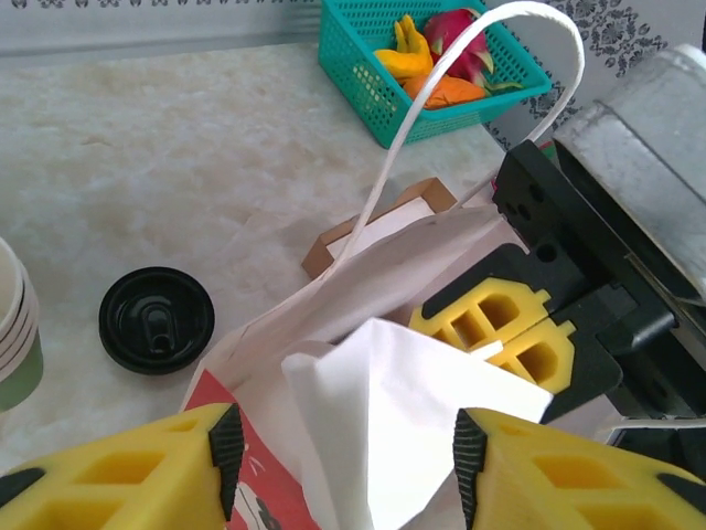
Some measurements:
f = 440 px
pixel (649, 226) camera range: 7.7 cm
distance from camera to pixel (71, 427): 32.9 cm
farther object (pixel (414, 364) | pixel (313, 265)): pixel (313, 265)
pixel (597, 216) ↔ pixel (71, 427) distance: 37.5 cm
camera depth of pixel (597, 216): 13.0 cm
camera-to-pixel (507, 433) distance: 7.9 cm
